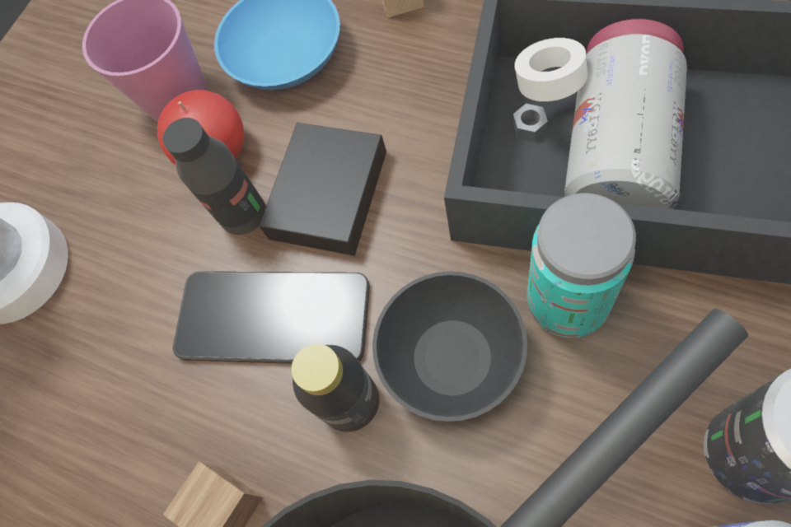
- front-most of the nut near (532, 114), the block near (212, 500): The block.
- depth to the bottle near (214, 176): 50.3 centimeters.
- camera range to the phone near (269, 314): 54.2 centimeters.
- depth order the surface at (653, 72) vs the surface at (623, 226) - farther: The surface at (653, 72).
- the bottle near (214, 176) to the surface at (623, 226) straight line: 29.4 centimeters.
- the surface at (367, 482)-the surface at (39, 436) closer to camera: The surface at (367, 482).
